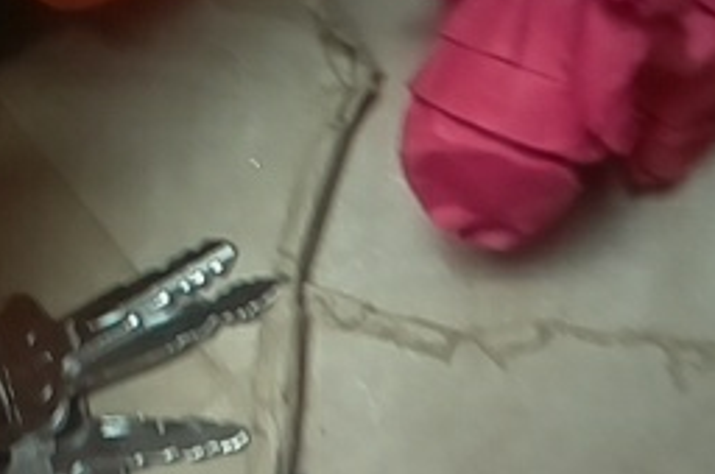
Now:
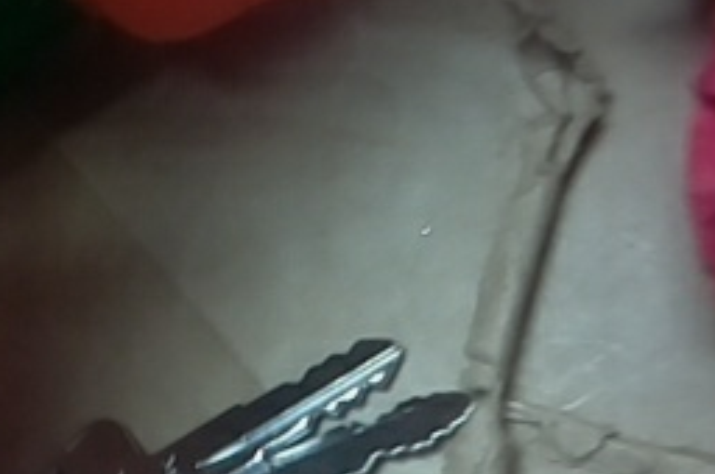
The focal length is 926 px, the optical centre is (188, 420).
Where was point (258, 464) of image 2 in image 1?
[133, 326]
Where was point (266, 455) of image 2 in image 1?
[139, 319]
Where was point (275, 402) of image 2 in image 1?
[146, 282]
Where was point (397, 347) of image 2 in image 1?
[232, 245]
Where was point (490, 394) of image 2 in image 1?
[291, 280]
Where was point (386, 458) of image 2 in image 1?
[222, 324]
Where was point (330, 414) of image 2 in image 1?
[184, 290]
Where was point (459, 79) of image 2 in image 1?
[282, 54]
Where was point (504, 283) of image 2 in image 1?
[304, 202]
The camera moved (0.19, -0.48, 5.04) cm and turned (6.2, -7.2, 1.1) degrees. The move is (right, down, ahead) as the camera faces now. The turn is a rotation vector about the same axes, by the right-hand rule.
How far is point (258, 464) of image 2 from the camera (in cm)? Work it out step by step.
In image 1: (133, 326)
Lens distortion: small
Without the rotation = (133, 326) rotated by (-6.2, 7.2, -1.1) degrees = (249, 427)
Disparity in y = 427 - 464 = -37 px
Pixels from centre = 427 - 420 = 7 px
Depth = (focal length * move down - pixels from centre * move ahead) / disparity = (926 * (-0.48) - 7 * 5.04) / (-37) = (-444.48 - 35.28) / (-37) = -479.76 / (-37) = 13.0 cm
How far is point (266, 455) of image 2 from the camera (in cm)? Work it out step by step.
In image 1: (139, 319)
Lens distortion: small
Without the rotation = (139, 319) rotated by (-6.2, 7.2, -1.1) degrees = (255, 420)
Disparity in y = 420 - 455 = -35 px
Pixels from centre = 420 - 420 = 0 px
Depth = (focal length * move down - pixels from centre * move ahead) / disparity = (926 * (-0.48) - 0 * 5.04) / (-35) = (-444.48 - 0) / (-35) = -444.48 / (-35) = 12.7 cm
